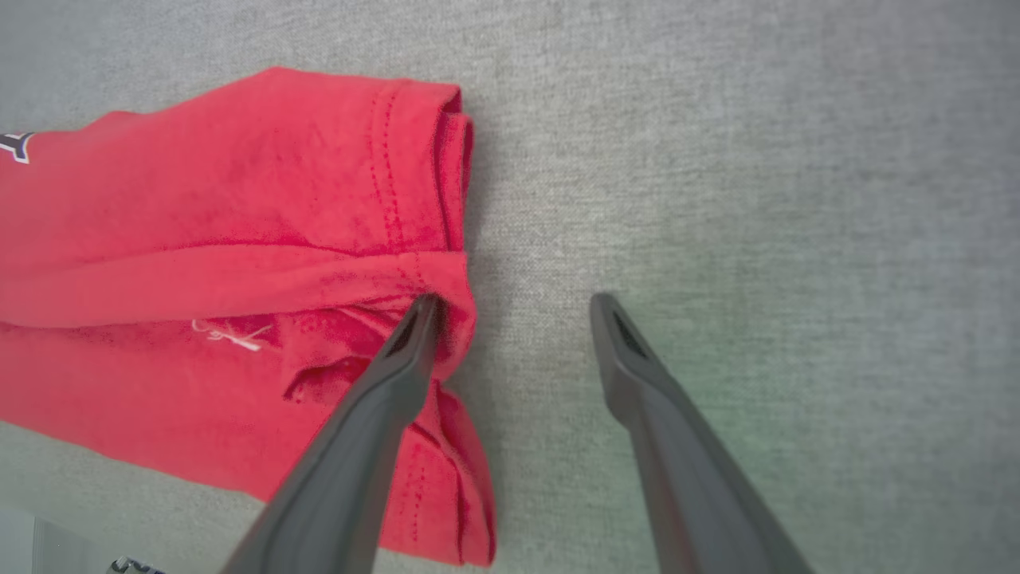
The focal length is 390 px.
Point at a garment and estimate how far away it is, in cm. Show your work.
Pixel: (198, 240)
Opposite edges: (248, 77), (248, 493)
Span in the image = 493 - 77 = 416 px
Actual span ~ 13.7 cm
Distance from the camera = focal length * actual span / span in the image = 390 * 13.7 / 416 = 12.8 cm
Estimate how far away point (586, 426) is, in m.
0.11
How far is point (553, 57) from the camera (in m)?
0.11
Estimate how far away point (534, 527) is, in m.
0.11
